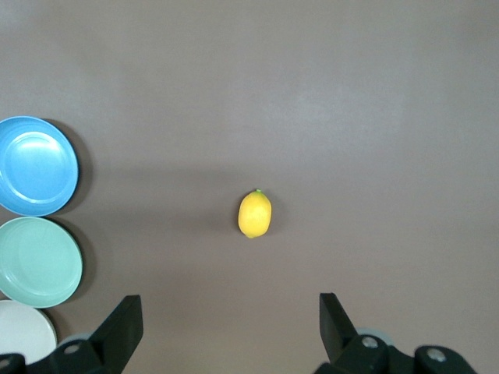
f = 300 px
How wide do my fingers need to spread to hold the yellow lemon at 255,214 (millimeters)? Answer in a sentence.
The yellow lemon at 255,214 is roughly 62 millimeters across.

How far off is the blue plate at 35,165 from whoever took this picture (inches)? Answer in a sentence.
In this image, the depth of the blue plate at 35,165 is roughly 23.6 inches.

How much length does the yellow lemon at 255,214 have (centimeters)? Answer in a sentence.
In real life, the yellow lemon at 255,214 is about 9.1 centimeters long.

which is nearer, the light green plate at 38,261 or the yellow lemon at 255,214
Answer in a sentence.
Between the light green plate at 38,261 and the yellow lemon at 255,214, the one more in the foreground is the yellow lemon.

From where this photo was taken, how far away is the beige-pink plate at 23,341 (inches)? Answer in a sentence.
Relative to the camera, the beige-pink plate at 23,341 sits at a depth of 26.2 inches.

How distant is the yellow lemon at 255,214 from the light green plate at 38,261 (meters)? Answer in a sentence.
The straight-line distance between the light green plate at 38,261 and the yellow lemon at 255,214 is 0.484 meters.

